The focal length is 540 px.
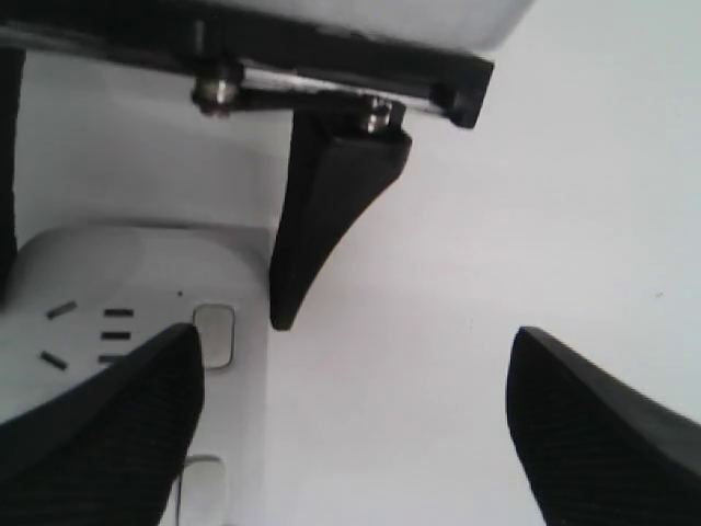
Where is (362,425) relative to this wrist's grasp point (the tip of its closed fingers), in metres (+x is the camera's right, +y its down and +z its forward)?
(0.003, 0.029, 0.063)

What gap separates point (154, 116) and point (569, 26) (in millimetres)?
194

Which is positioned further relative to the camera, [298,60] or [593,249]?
[593,249]

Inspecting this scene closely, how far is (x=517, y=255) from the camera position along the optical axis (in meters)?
0.21

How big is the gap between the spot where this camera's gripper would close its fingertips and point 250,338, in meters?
0.05

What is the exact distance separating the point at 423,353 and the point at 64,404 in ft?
0.44

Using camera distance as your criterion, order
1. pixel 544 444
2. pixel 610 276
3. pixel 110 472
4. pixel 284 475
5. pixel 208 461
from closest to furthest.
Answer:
pixel 110 472 → pixel 544 444 → pixel 208 461 → pixel 284 475 → pixel 610 276

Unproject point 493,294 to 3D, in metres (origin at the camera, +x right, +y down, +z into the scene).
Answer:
(0.055, 0.020, 0.208)

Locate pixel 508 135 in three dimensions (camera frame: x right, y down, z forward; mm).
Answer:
(68, -45, 232)

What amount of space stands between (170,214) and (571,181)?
0.16m

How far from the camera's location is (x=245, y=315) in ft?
0.53

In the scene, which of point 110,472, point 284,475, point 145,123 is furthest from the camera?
point 145,123

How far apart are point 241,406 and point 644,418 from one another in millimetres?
104

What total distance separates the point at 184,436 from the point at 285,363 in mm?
74

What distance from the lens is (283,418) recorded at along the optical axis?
0.18 m

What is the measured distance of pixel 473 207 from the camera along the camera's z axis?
218 mm

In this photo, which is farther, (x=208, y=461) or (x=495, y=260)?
(x=495, y=260)

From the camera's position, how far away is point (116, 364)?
0.314 ft

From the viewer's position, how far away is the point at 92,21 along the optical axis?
0.11 metres

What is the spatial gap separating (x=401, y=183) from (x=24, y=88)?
0.14 m

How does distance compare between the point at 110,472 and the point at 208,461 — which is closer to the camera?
the point at 110,472

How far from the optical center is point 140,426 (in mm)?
90

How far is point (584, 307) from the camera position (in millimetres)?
215

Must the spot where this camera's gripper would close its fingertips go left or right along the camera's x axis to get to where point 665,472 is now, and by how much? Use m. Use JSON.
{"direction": "right", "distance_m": 0.036}

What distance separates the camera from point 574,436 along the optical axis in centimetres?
9.0

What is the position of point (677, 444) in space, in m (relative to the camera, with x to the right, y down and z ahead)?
(0.043, 0.027, 0.071)

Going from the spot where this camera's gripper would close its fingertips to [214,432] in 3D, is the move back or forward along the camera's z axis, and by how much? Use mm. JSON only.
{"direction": "forward", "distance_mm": 27}
